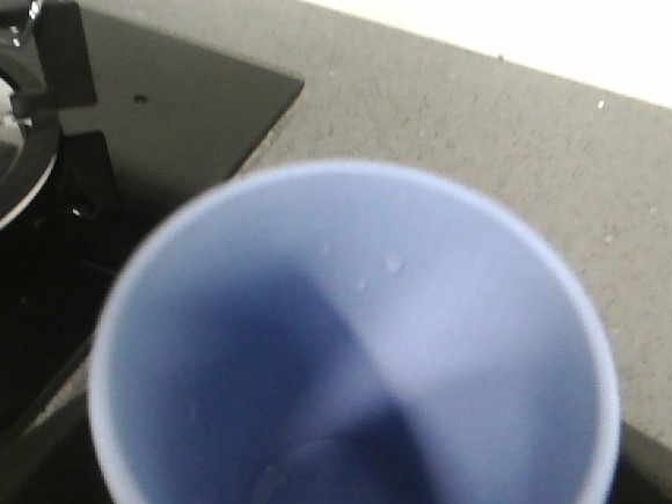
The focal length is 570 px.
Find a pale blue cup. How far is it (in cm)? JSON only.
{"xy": [351, 364], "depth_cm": 13.4}
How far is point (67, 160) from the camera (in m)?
0.269
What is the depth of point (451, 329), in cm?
11.1
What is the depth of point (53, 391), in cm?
19.5
